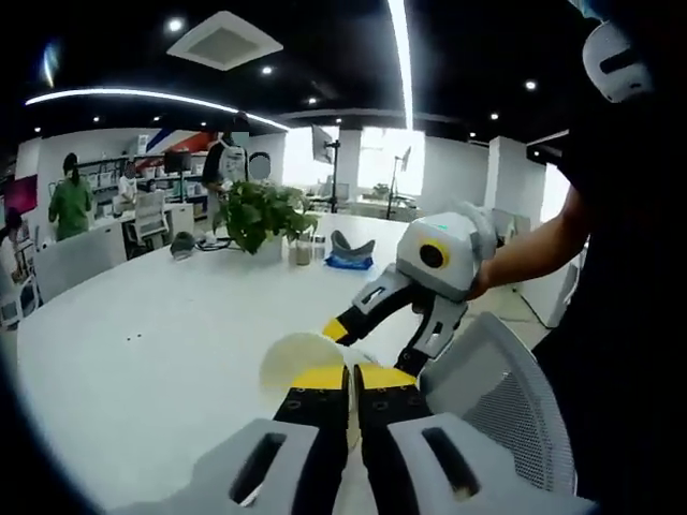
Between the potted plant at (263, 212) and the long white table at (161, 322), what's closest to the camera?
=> The long white table
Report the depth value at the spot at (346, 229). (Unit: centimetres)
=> 153.2 centimetres
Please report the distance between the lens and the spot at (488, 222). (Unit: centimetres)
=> 16.7 centimetres
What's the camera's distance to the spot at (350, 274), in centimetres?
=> 81.4 centimetres
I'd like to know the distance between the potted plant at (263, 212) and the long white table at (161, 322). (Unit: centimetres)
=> 48.6 centimetres
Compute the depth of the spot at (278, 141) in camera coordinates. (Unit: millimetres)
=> 5648 millimetres
